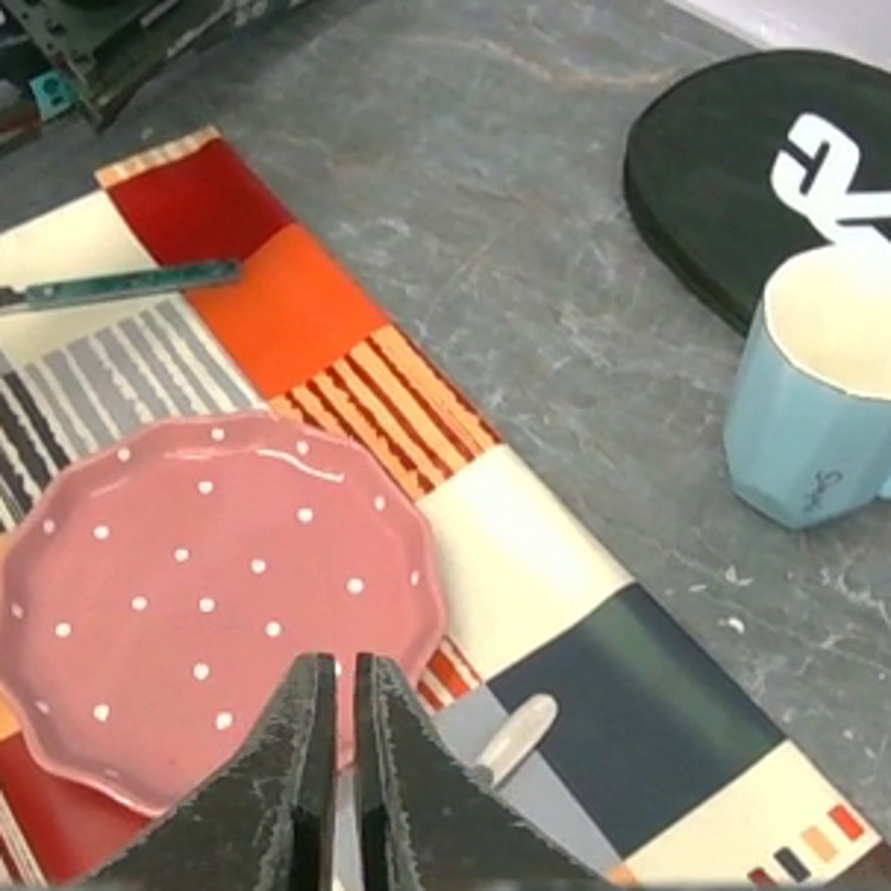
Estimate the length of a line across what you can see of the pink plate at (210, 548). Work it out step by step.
Physical size: about 19.2 cm
Edge pixels: (6, 697), (398, 490)
Size in the image = sqrt((398 - 6)^2 + (697 - 490)^2) = 443 px
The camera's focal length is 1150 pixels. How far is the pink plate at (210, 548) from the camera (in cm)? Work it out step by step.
Distance from the camera = focal length * physical size / size in the image = 1150 * 19.2 / 443 = 49.8 cm
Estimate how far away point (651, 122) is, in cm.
66.2
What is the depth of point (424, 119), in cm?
70.0
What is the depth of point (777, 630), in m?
0.50
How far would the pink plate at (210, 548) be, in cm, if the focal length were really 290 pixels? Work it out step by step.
Distance from the camera = focal length * physical size / size in the image = 290 * 19.2 / 443 = 12.6 cm
